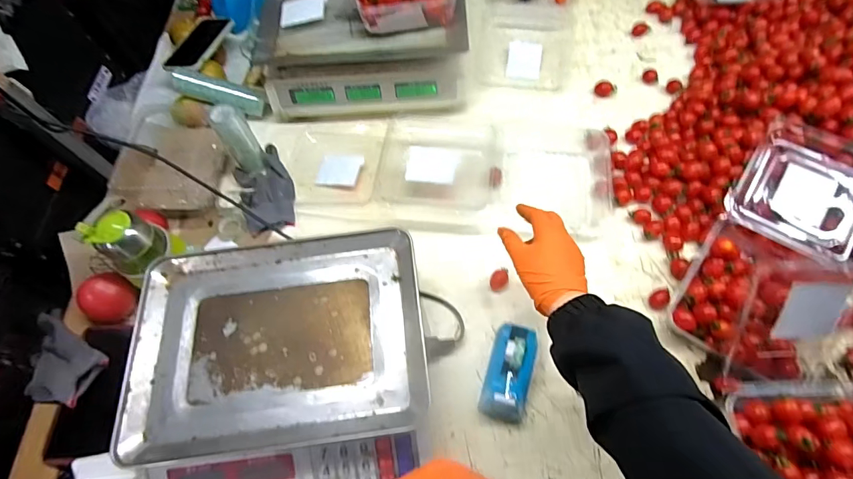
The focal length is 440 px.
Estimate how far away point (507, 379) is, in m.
0.513
